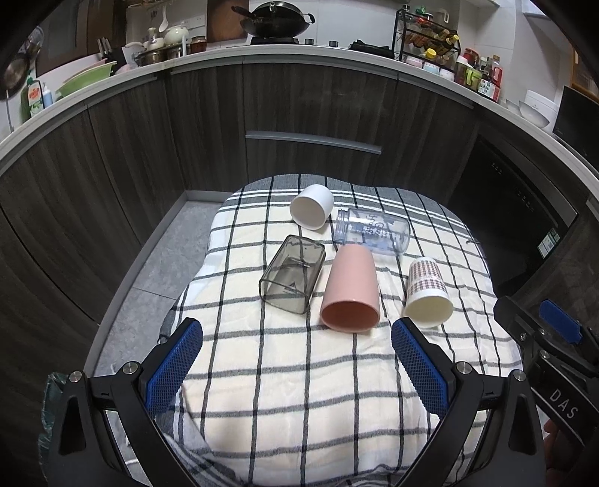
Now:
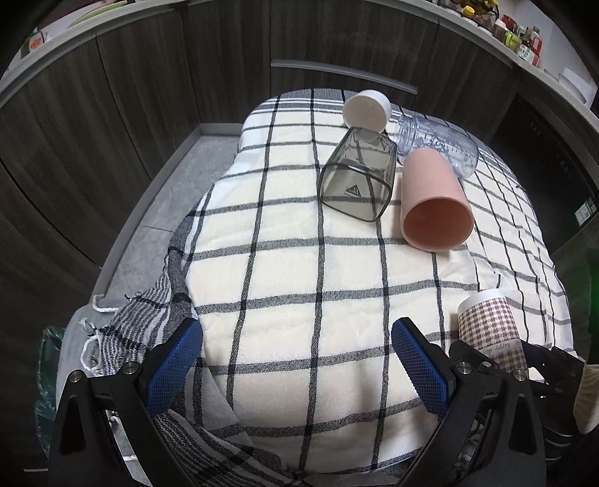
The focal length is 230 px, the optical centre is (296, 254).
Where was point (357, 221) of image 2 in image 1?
[291, 314]
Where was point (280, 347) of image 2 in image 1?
[233, 402]
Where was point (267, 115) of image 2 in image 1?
[230, 213]
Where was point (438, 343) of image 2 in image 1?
[352, 402]
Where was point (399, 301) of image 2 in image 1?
[318, 373]
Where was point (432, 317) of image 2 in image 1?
[348, 383]
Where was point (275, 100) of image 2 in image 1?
[239, 194]
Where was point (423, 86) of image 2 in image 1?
[387, 143]
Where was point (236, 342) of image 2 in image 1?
[206, 398]
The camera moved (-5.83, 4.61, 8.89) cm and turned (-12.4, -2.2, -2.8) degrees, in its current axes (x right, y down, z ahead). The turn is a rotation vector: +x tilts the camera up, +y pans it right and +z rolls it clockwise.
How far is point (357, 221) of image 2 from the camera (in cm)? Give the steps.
Match in image 1: (291, 314)
Lens distortion: small
Corrected for the turn = (291, 314) rotated by (12.4, 2.2, 2.8) degrees = (298, 263)
Shift in x = 298 − 357 = -59 px
Pixels from centre = 298 − 296 = 2 px
Depth = (focal length × move right − pixels from centre × move ahead) ÷ shift = (230 × (-5.83) − 2 × 8.89) ÷ (-59) = (-1340.9 − 17.78) ÷ (-59) = -1358.68 ÷ (-59) = 23.0 cm
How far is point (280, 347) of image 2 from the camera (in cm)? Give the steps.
Match in image 1: (233, 402)
Lens distortion: too large to triangulate
Depth ≈ 16.1 cm
